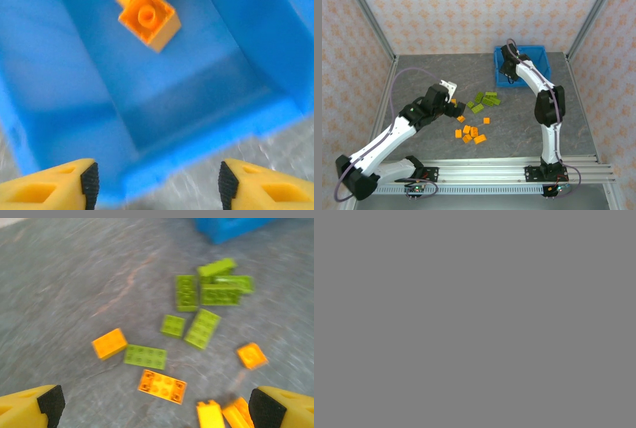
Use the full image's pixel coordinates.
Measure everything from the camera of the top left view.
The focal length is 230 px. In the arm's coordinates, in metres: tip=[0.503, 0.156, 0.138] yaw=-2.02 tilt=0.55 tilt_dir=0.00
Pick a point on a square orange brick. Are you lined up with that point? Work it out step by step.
Square orange brick: pixel (148, 19)
Going straight down, the gripper lands at: (185, 135)
Gap right in the image: about -0.028 m
Gap up in the image: about 0.088 m
Image right, in the arm's axes = (cos(yaw), sin(yaw)) = (cos(-2.02), sin(-2.02)) = (-0.434, -0.901)
Image up, in the arm's axes = (-sin(yaw), cos(yaw)) = (0.901, -0.434)
Move = gap right * image right + gap up * image up = -0.028 * (-0.434, -0.901) + 0.088 * (0.901, -0.434) = (0.091, -0.013) m
Goal = tip + move = (0.503, 0.156) + (0.091, -0.013) = (0.594, 0.143) m
Length of the move = sqrt(0.091^2 + (-0.013)^2) = 0.092 m
Lined up (within 0.02 m)? 0.092 >= 0.02, so no
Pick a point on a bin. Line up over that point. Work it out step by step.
Bin: pixel (39, 62)
Going straight down, the gripper lands at: (185, 135)
Gap right in the image: about -0.093 m
Gap up in the image: about 0.052 m
Image right, in the arm's axes = (cos(yaw), sin(yaw)) = (cos(-2.02), sin(-2.02)) = (-0.434, -0.901)
Image up, in the arm's axes = (-sin(yaw), cos(yaw)) = (0.901, -0.434)
Move = gap right * image right + gap up * image up = -0.093 * (-0.434, -0.901) + 0.052 * (0.901, -0.434) = (0.087, 0.061) m
Goal = tip + move = (0.503, 0.156) + (0.087, 0.061) = (0.590, 0.217) m
Length of the move = sqrt(0.087^2 + 0.061^2) = 0.106 m
Lined up to begin with (within 0.02 m)? 0.106 >= 0.02, so no
